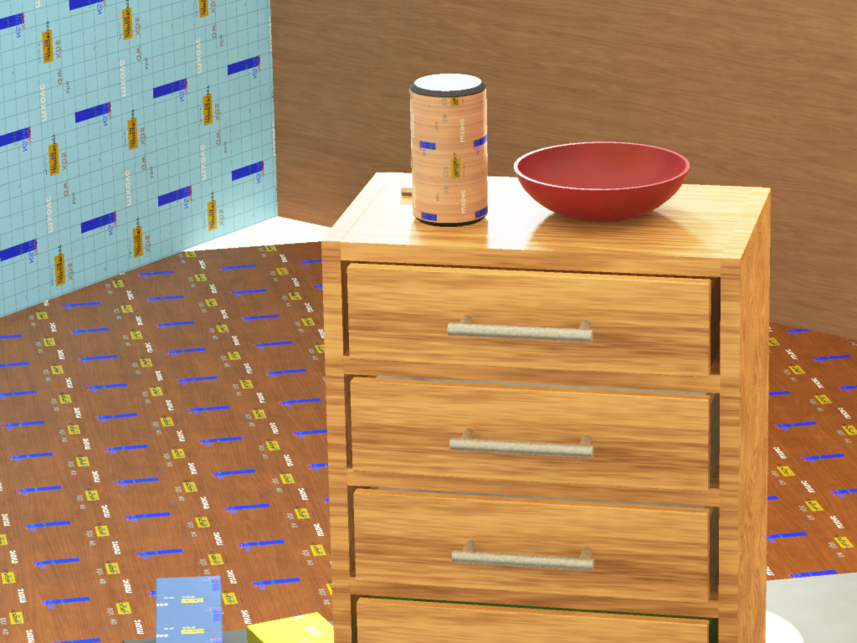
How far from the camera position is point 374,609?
3131mm

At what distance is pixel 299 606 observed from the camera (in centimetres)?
605.0

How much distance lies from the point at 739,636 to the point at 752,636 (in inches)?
4.17

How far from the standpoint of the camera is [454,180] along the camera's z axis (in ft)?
10.038

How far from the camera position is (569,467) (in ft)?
10.007

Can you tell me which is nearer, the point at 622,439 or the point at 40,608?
the point at 622,439

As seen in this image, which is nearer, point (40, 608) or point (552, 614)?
point (552, 614)

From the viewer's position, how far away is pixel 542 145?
7.713 metres

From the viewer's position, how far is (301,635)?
3505mm

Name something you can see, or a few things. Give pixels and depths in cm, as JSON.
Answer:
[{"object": "can", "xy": [449, 150], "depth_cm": 305.1}]

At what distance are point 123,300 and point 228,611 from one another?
5.788 feet

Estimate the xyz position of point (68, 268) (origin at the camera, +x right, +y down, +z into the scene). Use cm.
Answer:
(-78.5, -11.6, 772.7)

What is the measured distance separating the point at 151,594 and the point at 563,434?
3150 mm

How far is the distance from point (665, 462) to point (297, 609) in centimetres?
305.9

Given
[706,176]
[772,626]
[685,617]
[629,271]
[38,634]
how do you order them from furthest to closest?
[706,176] > [38,634] > [772,626] > [685,617] > [629,271]

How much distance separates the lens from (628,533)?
10.032 feet

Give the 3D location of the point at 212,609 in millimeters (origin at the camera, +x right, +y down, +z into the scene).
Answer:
(-211, 283, 3475)

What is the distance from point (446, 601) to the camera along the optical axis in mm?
3340
